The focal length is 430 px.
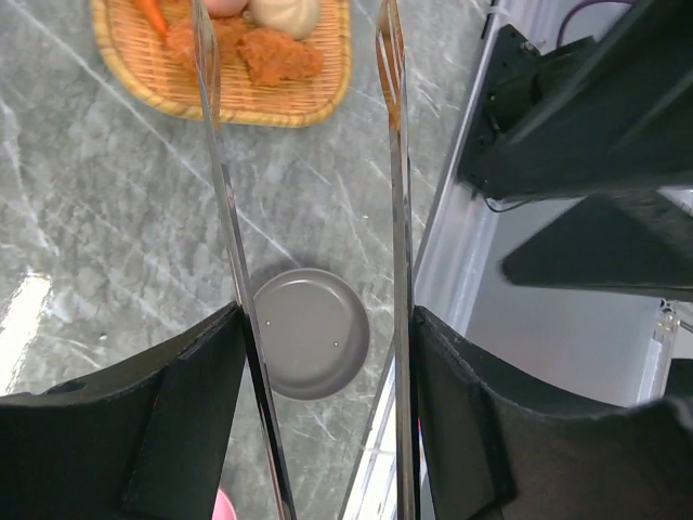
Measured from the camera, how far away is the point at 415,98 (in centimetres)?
44.1

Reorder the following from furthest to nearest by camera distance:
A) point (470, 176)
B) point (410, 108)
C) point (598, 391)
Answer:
point (598, 391), point (470, 176), point (410, 108)

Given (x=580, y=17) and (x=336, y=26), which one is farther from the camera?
(x=580, y=17)

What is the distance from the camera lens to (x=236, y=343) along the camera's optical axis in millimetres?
133

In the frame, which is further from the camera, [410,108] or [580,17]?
[580,17]

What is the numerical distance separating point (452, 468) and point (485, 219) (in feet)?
1.45

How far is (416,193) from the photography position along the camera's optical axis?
446 mm

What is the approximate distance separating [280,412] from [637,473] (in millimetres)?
373

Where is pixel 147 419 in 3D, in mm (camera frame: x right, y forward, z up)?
(-35, 75, -28)

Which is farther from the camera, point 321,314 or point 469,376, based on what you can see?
point 321,314

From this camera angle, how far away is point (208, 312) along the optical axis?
0.35 m

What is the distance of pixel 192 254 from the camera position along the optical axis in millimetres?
340

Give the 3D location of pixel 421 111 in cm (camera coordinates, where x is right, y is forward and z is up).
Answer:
(8.1, 44.6, 16.0)

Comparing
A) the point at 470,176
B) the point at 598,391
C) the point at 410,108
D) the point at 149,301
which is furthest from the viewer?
the point at 598,391

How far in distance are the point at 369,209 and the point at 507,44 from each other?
26.2cm

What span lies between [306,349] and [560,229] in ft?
0.80

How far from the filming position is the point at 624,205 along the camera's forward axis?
190 millimetres

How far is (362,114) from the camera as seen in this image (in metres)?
0.41

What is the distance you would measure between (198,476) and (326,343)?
0.28m

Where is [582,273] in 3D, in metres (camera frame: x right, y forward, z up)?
(0.105, 0.186, -0.005)

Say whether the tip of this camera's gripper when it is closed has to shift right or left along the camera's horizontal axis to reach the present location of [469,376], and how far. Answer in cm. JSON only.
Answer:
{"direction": "right", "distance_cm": 3.1}

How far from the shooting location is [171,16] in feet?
1.02

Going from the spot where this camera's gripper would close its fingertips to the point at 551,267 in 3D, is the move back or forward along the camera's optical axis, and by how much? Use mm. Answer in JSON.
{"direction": "forward", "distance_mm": 43}

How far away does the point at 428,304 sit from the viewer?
459 millimetres

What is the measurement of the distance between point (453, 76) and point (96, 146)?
0.36m

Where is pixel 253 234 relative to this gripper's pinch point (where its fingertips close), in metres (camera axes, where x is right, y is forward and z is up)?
(-0.072, 0.215, 0.042)

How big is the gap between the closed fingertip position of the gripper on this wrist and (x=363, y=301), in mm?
273
